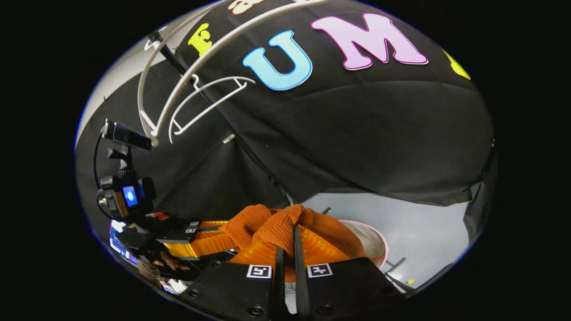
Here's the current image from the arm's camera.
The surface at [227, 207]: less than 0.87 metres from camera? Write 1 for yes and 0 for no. 0
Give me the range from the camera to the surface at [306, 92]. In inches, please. Roughly 19.0 inches.
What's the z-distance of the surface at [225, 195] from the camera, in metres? Roughly 1.054 metres.
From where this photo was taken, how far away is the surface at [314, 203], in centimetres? Roughly 111.5 centimetres.
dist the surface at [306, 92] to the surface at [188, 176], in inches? Roughly 36.7 inches.
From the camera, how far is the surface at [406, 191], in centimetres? Roughly 59.5 centimetres.
